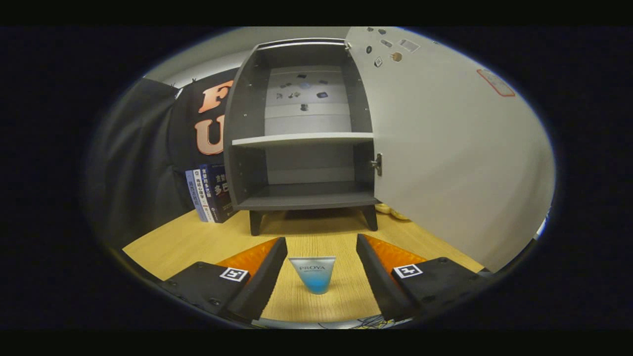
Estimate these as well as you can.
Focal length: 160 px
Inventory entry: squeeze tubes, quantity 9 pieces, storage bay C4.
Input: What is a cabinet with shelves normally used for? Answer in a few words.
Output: Storing things.
Input: Distance from camera to the spot at pixel <349, 284>: does it exceed 0.1 m? (yes/no)
Output: Yes.
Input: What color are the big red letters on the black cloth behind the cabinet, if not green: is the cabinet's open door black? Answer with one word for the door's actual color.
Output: White
Input: Going by depth from the camera, is the wooden worktop seen at <198, 237> the nearer one relative to the spot at pixel <270, 155>? (yes/no)
Output: Yes.
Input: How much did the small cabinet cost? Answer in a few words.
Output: Can't tell from the photo.
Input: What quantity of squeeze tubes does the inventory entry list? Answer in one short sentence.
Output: The entry lists 9 pieces.
